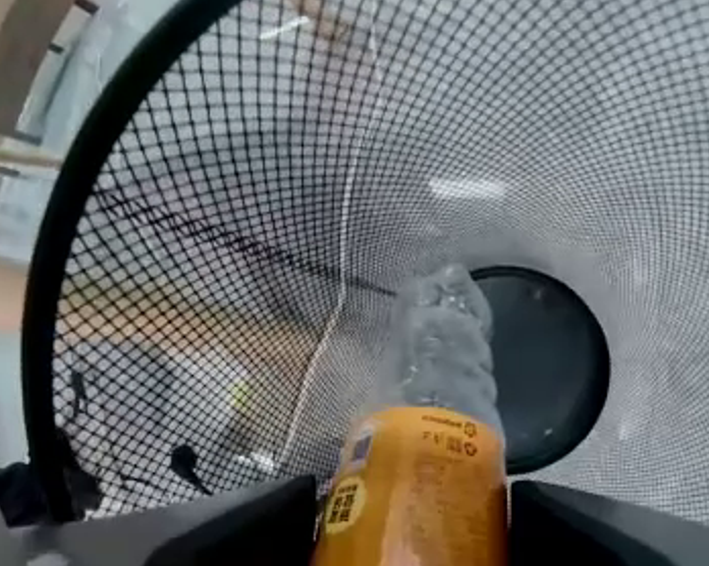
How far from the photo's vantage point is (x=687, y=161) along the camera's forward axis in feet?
0.656

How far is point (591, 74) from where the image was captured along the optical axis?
245 millimetres

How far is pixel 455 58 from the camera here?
0.304 metres

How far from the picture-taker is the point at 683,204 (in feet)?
0.694

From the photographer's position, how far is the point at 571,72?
0.254 m

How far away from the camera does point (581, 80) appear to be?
0.818 ft

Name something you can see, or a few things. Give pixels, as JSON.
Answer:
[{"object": "clear plastic bottle", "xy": [418, 505]}]

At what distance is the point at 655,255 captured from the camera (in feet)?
0.772

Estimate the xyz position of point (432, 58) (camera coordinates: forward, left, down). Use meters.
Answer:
(0.312, -0.077, -0.259)

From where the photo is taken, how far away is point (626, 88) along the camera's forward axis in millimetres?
230
